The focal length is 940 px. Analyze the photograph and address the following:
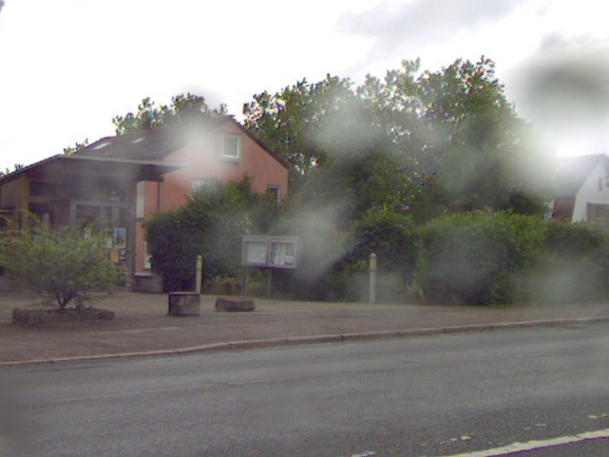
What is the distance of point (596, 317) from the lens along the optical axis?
18.8 m

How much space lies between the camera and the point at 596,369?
1082cm

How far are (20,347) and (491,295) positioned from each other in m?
13.2

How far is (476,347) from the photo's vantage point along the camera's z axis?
42.8 feet

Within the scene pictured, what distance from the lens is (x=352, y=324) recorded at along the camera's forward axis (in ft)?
52.5

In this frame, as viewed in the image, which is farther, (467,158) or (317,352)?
(467,158)

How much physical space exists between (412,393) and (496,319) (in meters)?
9.62

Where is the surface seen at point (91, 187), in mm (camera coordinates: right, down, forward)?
(-6937, -1292, 29848)

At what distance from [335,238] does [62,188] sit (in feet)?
30.5

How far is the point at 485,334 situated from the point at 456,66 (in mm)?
57063

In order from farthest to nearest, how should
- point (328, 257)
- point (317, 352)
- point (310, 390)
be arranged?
point (328, 257) → point (317, 352) → point (310, 390)

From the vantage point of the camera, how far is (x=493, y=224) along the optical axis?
2281cm

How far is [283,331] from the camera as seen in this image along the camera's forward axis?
14.7 m

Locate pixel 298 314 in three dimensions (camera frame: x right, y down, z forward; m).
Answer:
(-0.17, 1.50, 17.34)

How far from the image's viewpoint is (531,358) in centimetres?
1177

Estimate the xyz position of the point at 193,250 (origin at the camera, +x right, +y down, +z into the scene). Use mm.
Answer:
(-3478, 643, 28912)

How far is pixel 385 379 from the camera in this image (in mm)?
9595

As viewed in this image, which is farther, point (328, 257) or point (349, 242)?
point (328, 257)

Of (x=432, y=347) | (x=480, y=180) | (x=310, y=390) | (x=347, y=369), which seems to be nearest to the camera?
(x=310, y=390)

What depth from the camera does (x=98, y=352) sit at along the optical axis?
11886 millimetres

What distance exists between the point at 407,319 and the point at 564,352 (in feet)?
15.7

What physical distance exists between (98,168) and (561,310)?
46.1 ft

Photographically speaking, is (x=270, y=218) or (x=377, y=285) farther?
(x=270, y=218)
